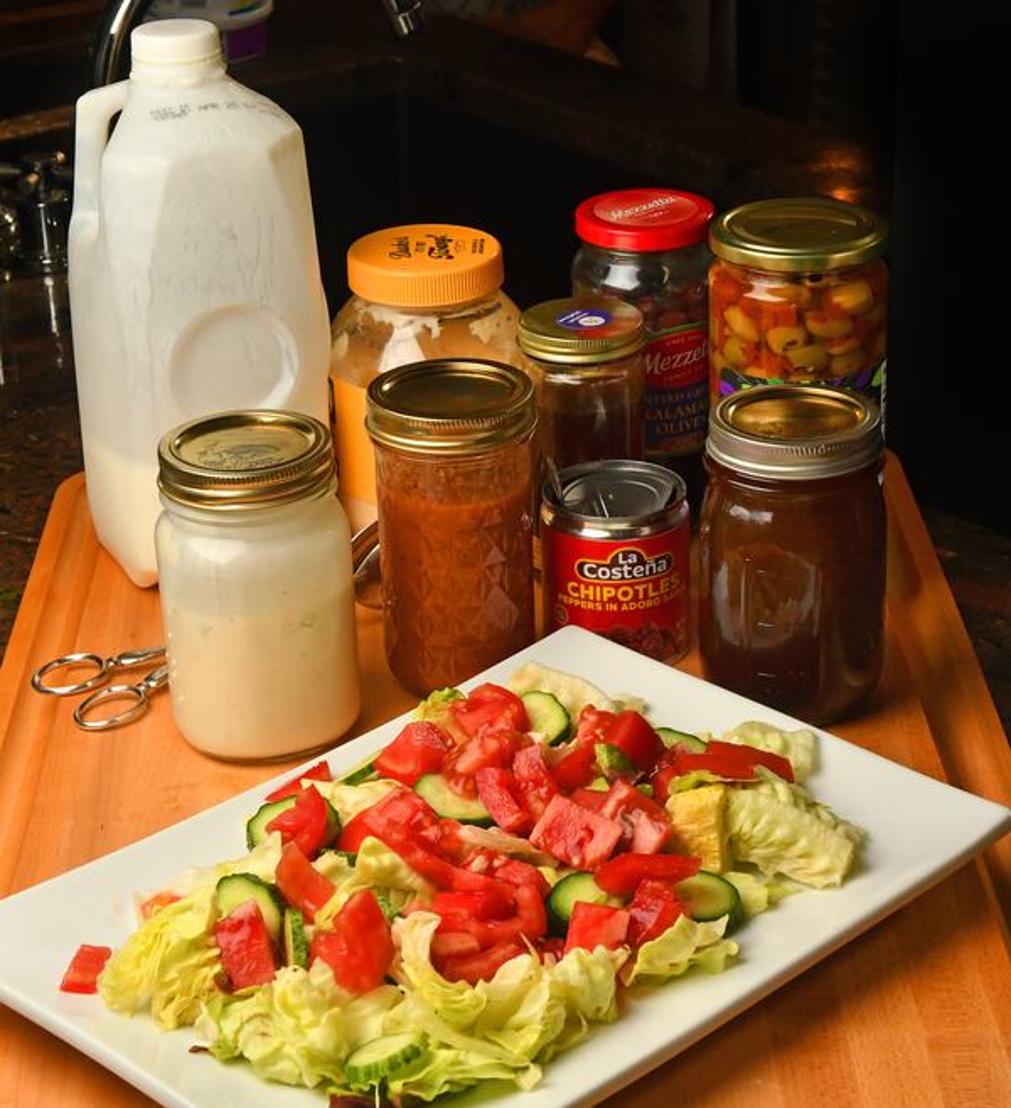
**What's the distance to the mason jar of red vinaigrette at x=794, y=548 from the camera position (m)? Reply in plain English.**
Roughly 1.22 metres from the viewpoint.

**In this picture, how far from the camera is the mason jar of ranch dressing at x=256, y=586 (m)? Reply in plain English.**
Close to 1.21 metres.

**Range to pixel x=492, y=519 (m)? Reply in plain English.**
Maybe 1.25 metres.

